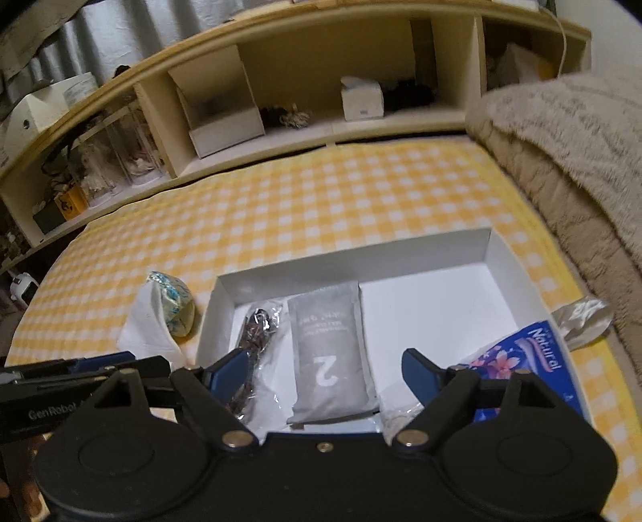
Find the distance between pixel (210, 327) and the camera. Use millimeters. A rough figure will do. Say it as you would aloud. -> two hundred eighty-four millimetres
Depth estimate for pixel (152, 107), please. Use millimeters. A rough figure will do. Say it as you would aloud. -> four hundred sixty-seven millimetres
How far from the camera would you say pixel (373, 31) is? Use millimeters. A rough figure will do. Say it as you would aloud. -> five hundred fifty-nine millimetres
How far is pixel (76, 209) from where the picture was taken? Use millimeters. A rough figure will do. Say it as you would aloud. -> six hundred forty-nine millimetres
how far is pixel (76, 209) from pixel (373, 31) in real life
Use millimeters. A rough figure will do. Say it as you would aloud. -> nine hundred eighty-one millimetres
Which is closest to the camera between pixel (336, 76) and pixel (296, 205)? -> pixel (296, 205)
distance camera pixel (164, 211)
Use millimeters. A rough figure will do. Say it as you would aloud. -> five hundred twenty-seven millimetres
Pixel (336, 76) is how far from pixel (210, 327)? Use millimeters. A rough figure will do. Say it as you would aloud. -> six hundred ninety-seven millimetres
